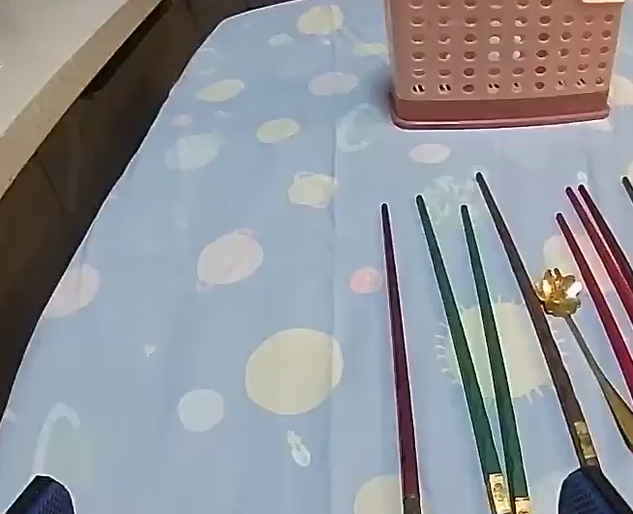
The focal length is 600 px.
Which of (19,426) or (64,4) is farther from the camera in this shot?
(64,4)

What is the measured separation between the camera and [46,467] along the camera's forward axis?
10.74 inches

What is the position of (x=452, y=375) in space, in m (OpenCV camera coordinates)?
(0.068, 0.058, 0.287)

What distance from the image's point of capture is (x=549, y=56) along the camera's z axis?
0.406 meters

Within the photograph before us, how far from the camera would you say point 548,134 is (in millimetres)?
432

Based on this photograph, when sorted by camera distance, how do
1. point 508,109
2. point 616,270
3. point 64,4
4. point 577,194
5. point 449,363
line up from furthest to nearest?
point 64,4
point 508,109
point 577,194
point 616,270
point 449,363

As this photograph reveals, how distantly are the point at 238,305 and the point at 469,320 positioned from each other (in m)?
0.130

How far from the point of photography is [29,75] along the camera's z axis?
0.516 meters

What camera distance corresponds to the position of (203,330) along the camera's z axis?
12.89 inches

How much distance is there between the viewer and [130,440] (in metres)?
0.279

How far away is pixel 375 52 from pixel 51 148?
324 millimetres

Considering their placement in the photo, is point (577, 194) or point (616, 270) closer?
point (616, 270)

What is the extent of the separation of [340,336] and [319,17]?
1.446ft

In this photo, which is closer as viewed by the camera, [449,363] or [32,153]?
[449,363]

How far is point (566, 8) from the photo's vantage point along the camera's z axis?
37.8 centimetres

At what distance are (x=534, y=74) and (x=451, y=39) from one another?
0.238ft

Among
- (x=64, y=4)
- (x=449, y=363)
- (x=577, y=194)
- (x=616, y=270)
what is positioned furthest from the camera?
(x=64, y=4)

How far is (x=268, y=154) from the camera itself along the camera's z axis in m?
0.447

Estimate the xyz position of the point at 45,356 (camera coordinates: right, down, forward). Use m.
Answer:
(-0.164, 0.058, 0.329)

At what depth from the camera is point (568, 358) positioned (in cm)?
28.5

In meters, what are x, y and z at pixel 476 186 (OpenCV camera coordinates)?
(0.108, -0.049, 0.391)

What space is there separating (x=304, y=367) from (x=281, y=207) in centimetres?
13.3

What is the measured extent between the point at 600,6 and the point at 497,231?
199mm
